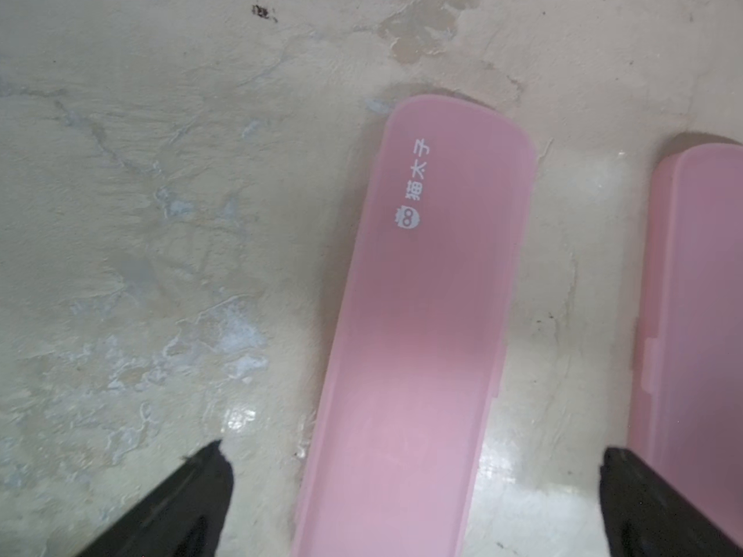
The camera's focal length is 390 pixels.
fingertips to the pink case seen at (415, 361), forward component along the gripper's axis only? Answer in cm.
6.9 centimeters.
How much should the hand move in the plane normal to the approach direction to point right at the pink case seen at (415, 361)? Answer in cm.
Left 0.3 centimeters / down 3.0 centimeters.
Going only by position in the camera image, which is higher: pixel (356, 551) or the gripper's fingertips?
The gripper's fingertips.
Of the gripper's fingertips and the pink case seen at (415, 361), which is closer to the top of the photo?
The pink case seen at (415, 361).
